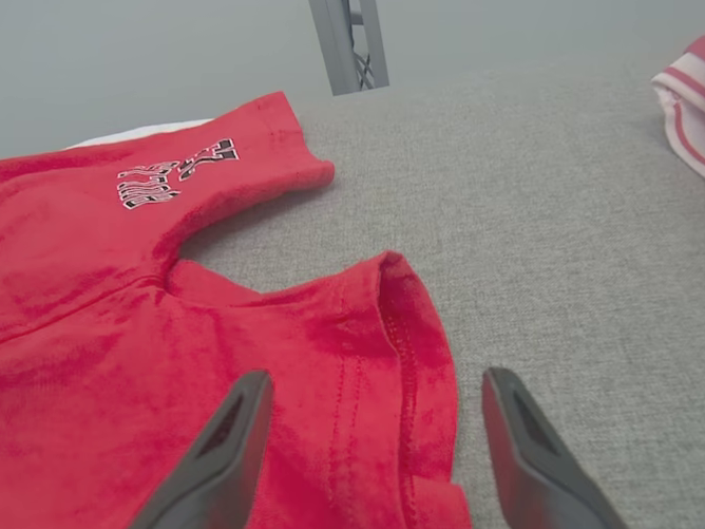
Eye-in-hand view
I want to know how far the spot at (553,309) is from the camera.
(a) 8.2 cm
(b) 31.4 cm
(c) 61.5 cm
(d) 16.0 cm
(d) 16.0 cm
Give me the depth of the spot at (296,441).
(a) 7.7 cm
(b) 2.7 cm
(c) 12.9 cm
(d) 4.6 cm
(c) 12.9 cm
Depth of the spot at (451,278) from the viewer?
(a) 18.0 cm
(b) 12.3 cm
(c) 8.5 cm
(a) 18.0 cm
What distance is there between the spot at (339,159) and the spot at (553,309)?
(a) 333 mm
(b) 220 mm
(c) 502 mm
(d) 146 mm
(d) 146 mm
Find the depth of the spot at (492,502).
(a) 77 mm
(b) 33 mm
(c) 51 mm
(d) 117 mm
(d) 117 mm
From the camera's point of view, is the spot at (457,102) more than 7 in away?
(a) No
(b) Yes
(b) Yes
